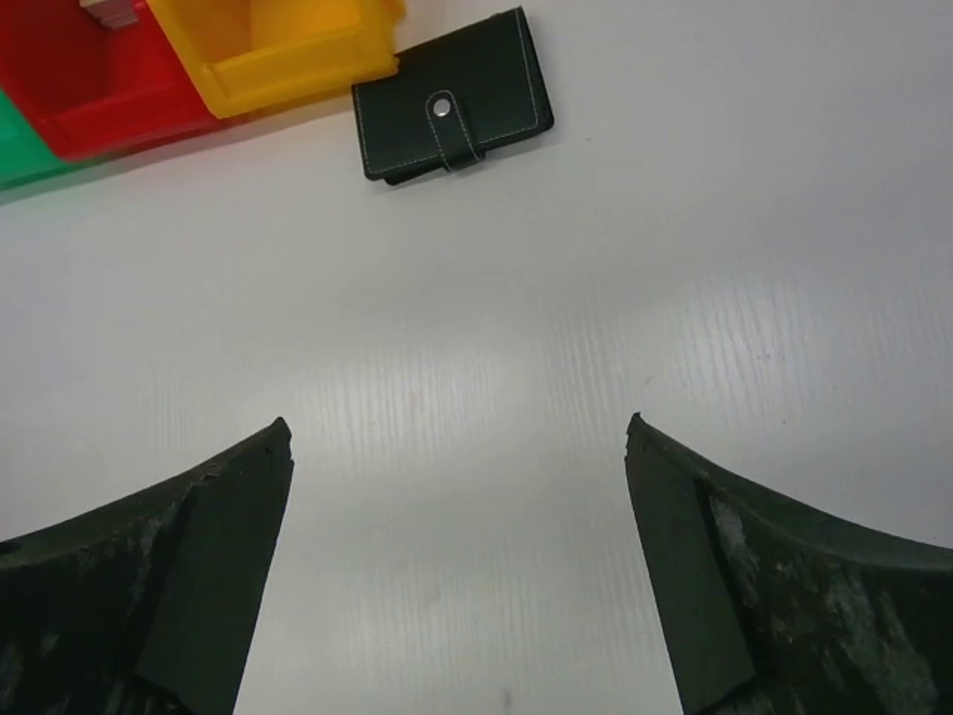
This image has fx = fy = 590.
- What's the distance from my viewpoint to the wallet?
(A) 12.5 inches
(B) 102.8 inches
(C) 25.2 inches
(D) 50.9 inches
- (A)
- Actual length of the wallet, please.
(A) 1.4 inches
(B) 4.2 inches
(C) 2.4 inches
- (B)
